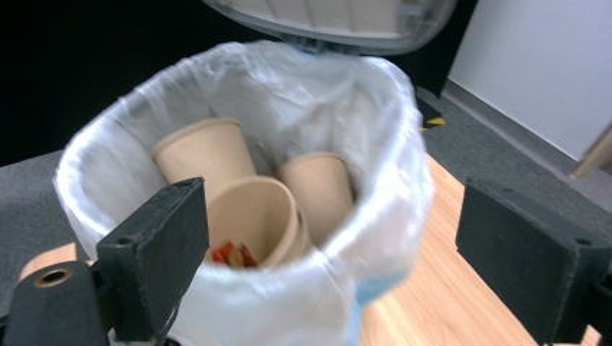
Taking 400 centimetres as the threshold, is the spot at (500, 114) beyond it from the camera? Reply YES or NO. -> NO
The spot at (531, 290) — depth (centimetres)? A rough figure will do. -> about 7 centimetres
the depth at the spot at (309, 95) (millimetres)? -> about 264 millimetres
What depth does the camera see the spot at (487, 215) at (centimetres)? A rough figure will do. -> about 8 centimetres
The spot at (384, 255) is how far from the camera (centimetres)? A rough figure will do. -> about 18 centimetres
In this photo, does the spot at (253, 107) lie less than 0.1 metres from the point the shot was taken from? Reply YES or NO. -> NO
